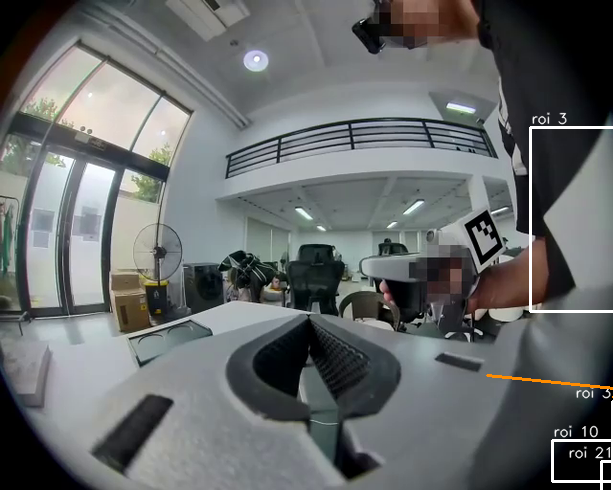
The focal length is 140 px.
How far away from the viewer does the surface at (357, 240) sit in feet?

Approximately 19.8 feet.

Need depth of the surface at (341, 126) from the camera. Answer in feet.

Approximately 8.4 feet.

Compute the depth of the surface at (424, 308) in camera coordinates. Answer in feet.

Approximately 0.6 feet.

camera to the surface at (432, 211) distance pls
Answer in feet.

Approximately 13.6 feet.

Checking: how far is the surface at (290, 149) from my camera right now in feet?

Approximately 9.6 feet.

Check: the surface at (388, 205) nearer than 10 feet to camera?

Nope.

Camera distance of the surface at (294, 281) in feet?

Approximately 4.2 feet.

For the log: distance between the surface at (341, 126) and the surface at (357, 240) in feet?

Approximately 14.6 feet.

